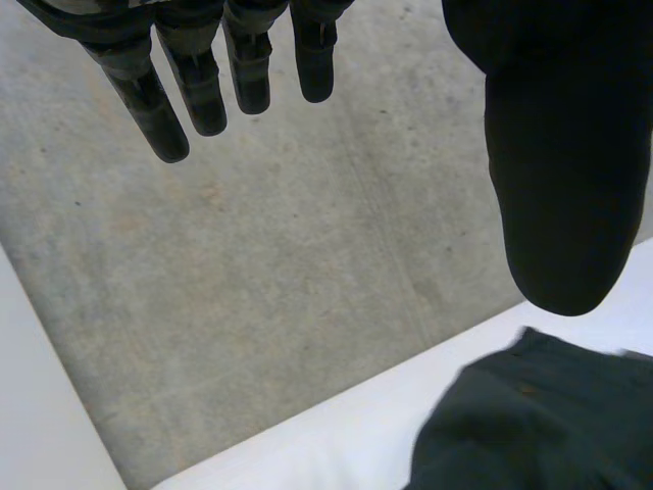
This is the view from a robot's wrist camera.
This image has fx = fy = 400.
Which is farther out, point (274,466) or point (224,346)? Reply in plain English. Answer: Looks like point (224,346).
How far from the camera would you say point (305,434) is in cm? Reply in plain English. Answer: Approximately 62 centimeters.
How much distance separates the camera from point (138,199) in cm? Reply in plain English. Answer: About 64 centimeters from the camera.
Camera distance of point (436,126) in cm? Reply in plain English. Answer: The depth is 72 centimeters.
